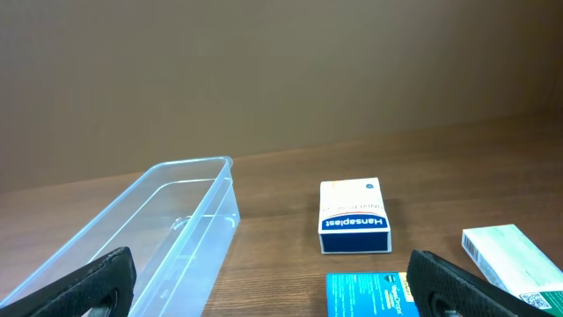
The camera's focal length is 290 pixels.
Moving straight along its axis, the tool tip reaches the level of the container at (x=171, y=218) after 0.291 metres.
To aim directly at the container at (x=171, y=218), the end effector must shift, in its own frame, down.
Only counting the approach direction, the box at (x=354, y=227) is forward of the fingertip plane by 0.188 metres.
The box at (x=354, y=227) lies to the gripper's right.
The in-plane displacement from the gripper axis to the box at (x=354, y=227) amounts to 0.084 metres to the right and 0.134 metres down.
